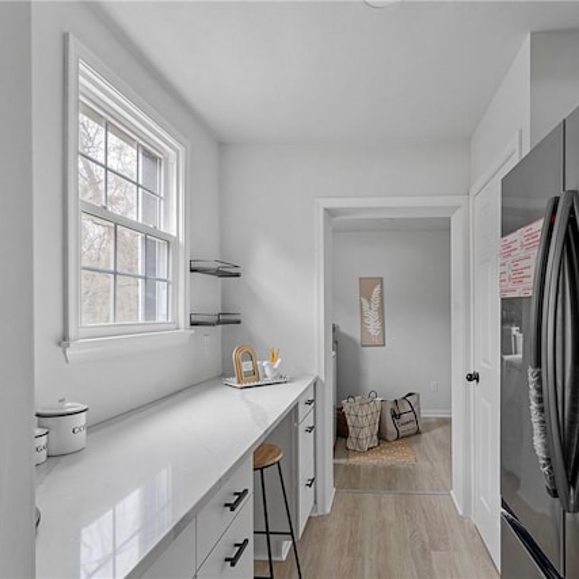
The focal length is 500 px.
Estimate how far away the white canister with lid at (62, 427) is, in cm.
157.8
